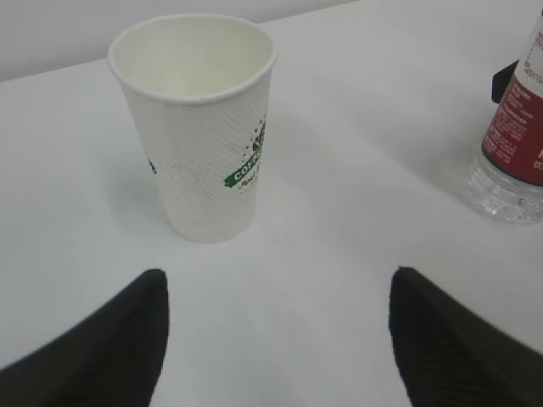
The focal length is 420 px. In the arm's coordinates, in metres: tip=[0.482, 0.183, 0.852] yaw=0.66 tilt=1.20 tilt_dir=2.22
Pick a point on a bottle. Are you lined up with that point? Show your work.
Bottle: at (506, 173)
Going straight down, the gripper lands: below the image
Offset right in the image ≈ 0.145 m
Offset up in the image ≈ 0.138 m
Image right, in the arm's axes = (cos(yaw), sin(yaw)) = (cos(0.66), sin(0.66)) = (0.790, 0.613)
Image up, in the arm's axes = (-sin(yaw), cos(yaw)) = (-0.613, 0.790)
Move = offset right * image right + offset up * image up = 0.145 * (0.790, 0.613) + 0.138 * (-0.613, 0.790) = (0.030, 0.198) m
Goal = tip + move = (0.482, 0.183) + (0.030, 0.198) = (0.512, 0.381) m
Length of the move = sqrt(0.030^2 + 0.198^2) = 0.200 m
Lined up (within 0.02 m)? 0.200 >= 0.02, so no
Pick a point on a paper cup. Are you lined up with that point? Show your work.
Paper cup: at (193, 72)
Going straight down, the gripper lands: below the image
Offset right in the image ≈ -0.051 m
Offset up in the image ≈ 0.170 m
Image right, in the arm's axes = (cos(yaw), sin(yaw)) = (cos(0.66), sin(0.66)) = (0.790, 0.613)
Image up, in the arm's axes = (-sin(yaw), cos(yaw)) = (-0.613, 0.790)
Move = offset right * image right + offset up * image up = -0.051 * (0.790, 0.613) + 0.170 * (-0.613, 0.790) = (-0.145, 0.103) m
Goal = tip + move = (0.482, 0.183) + (-0.145, 0.103) = (0.337, 0.286) m
Length of the move = sqrt((-0.145)^2 + 0.103^2) = 0.178 m
Lined up (within 0.02 m)? 0.178 >= 0.02, so no
